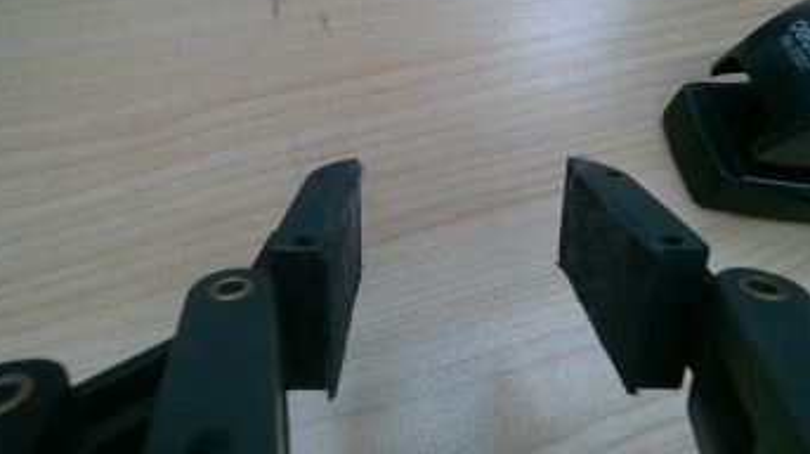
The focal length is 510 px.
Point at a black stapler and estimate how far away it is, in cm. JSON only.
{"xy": [789, 140], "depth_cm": 14.2}
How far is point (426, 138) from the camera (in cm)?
18.8
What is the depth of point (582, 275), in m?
0.096
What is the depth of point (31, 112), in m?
0.196
